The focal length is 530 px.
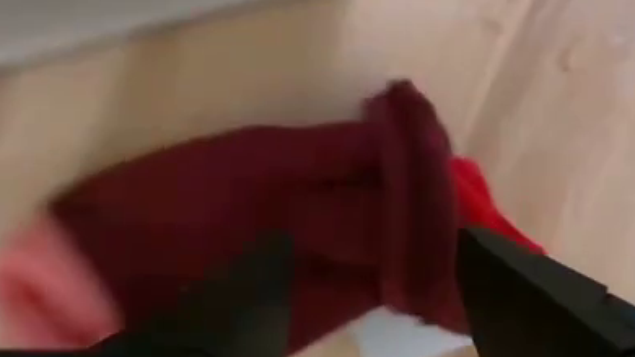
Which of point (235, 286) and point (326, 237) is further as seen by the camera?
point (326, 237)

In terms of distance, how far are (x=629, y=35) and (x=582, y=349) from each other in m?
0.154

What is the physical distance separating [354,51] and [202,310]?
122mm

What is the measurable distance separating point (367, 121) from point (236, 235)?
53 mm

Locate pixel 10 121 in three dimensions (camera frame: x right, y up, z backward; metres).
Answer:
(-0.100, 0.019, -0.168)

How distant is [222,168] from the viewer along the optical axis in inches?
6.37

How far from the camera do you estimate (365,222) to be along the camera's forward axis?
0.511 ft

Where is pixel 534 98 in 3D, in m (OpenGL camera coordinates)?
(0.073, 0.027, -0.176)

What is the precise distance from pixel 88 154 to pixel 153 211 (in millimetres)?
31

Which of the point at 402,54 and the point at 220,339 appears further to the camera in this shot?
the point at 402,54

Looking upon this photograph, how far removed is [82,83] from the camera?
169 millimetres

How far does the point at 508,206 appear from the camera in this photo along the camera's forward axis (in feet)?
0.580

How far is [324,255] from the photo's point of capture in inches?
6.13

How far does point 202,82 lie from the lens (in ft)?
0.561

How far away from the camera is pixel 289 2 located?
6.75 inches

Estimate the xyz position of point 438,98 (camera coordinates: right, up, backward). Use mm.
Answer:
(40, 27, -174)

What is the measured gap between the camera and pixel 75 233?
16.4 centimetres

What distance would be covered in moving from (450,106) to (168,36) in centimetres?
9.6

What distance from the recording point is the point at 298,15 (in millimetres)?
172

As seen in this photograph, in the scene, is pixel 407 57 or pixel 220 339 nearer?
pixel 220 339

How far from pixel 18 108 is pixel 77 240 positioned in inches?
1.88
